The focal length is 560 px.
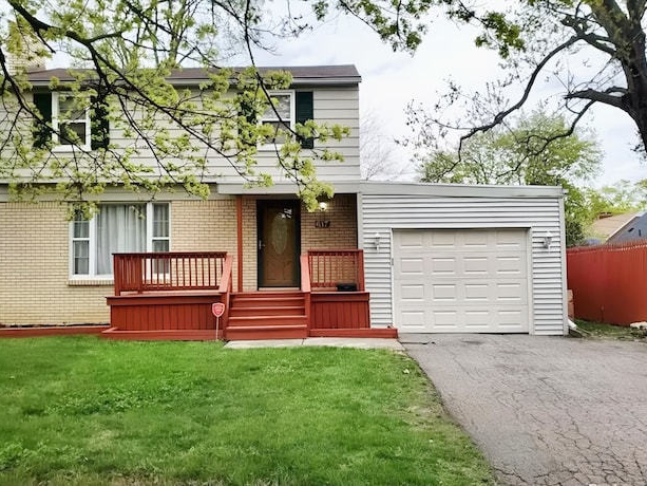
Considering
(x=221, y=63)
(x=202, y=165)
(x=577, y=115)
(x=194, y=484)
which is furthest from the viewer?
(x=577, y=115)

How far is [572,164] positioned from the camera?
29.4 meters

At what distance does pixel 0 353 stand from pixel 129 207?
4708mm

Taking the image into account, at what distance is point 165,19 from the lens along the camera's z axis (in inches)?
202

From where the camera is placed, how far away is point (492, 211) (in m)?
11.2

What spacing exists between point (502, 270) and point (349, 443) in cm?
808

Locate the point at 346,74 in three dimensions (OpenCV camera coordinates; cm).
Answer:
(50, -366, 1221)

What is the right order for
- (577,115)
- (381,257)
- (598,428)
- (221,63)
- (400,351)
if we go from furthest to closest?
(577,115), (381,257), (400,351), (221,63), (598,428)

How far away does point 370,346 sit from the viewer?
8805 mm

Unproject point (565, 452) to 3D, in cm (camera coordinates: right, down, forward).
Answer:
(168, 146, 393)

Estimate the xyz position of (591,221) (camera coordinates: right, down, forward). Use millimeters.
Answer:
(18380, -1483, 38724)

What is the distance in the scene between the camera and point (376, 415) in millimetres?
4700

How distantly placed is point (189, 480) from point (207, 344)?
568 centimetres

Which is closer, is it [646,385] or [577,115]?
[646,385]

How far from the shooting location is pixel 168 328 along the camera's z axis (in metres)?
10.0

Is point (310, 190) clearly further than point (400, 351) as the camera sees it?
No

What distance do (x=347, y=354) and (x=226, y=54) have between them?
4.23 m

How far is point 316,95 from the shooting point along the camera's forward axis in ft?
39.8

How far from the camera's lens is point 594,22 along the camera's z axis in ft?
34.6

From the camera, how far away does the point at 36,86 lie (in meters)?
11.7

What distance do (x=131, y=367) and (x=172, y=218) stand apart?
5535mm

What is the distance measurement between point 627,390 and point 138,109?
8.77m
